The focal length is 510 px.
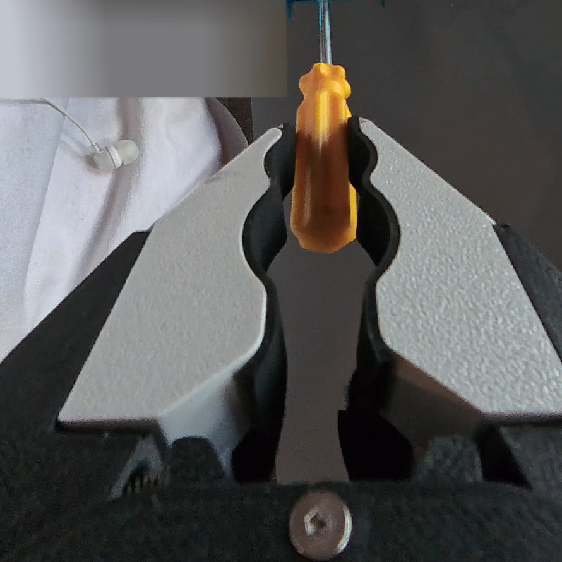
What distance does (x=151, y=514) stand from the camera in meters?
0.059

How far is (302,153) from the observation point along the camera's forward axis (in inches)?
5.48

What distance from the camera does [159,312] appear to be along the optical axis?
0.083 metres

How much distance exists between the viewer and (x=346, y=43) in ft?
0.949

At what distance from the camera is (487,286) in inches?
3.20

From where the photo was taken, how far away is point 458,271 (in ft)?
0.276

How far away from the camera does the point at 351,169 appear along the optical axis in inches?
4.91

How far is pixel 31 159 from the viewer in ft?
0.742

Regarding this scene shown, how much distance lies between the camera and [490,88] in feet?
0.810
